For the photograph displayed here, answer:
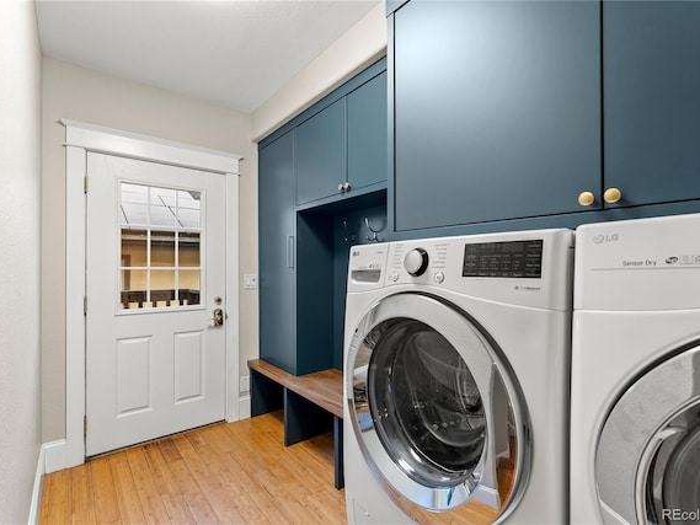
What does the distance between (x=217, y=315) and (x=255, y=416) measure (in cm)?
85

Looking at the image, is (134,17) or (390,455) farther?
(134,17)

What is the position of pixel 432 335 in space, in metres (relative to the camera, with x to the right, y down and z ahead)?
(0.23, 0.20, 1.04)

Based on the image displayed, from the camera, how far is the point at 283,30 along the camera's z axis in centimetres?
192

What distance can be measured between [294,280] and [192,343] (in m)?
0.89

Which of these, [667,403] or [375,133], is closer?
[667,403]

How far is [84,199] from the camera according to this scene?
2210 millimetres

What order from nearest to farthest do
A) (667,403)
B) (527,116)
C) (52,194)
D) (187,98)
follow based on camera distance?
(667,403) → (527,116) → (52,194) → (187,98)

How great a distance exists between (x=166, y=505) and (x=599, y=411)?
1.98 m

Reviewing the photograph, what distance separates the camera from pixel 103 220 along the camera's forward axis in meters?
2.28

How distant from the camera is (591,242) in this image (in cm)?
68

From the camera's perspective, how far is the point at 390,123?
1407 mm

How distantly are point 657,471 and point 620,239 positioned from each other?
38 cm

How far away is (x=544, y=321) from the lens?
0.73 metres

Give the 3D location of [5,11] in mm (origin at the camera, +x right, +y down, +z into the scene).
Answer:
(-876, -638, 931)

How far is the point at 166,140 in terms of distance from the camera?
8.21 ft

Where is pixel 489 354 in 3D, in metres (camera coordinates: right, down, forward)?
(0.30, 0.20, 0.79)

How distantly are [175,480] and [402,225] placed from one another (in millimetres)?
1861

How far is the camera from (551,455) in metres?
0.72

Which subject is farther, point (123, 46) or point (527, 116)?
point (123, 46)

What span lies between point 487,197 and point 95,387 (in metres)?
2.48

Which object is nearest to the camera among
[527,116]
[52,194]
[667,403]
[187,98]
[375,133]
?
[667,403]

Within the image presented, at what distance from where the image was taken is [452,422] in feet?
3.40
